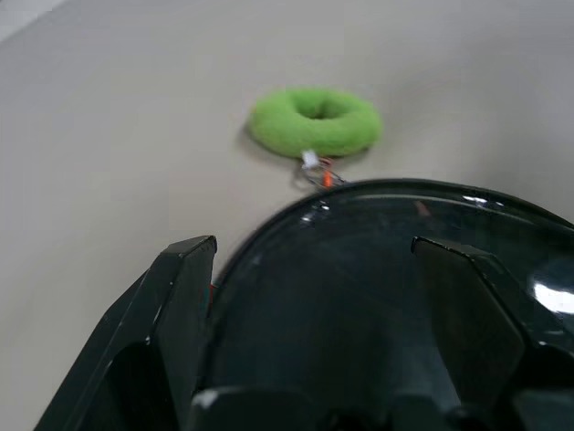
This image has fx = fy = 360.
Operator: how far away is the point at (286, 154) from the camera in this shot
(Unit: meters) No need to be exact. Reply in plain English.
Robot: Looking through the camera, the point at (286, 154) is about 0.21 meters away.
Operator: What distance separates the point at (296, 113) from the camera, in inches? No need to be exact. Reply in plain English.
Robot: The point at (296, 113) lies at roughly 9 inches from the camera.
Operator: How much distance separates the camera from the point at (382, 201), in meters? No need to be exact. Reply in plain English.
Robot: The point at (382, 201) lies at roughly 0.18 meters from the camera.
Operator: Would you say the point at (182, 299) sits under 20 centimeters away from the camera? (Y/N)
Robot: Y
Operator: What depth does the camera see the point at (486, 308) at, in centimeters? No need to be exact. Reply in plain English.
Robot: The camera is separated from the point at (486, 308) by 7 centimeters.
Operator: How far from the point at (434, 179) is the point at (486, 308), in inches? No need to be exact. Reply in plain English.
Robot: The direct distance between the point at (486, 308) and the point at (434, 179) works out to 6 inches.
